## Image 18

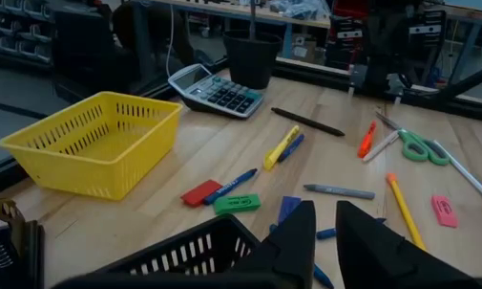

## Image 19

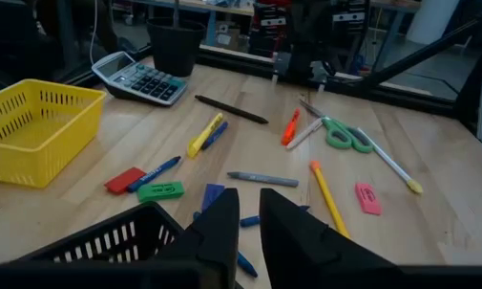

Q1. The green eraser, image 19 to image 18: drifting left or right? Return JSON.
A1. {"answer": "right"}

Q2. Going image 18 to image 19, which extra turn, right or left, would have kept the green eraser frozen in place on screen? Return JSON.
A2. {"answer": "left"}

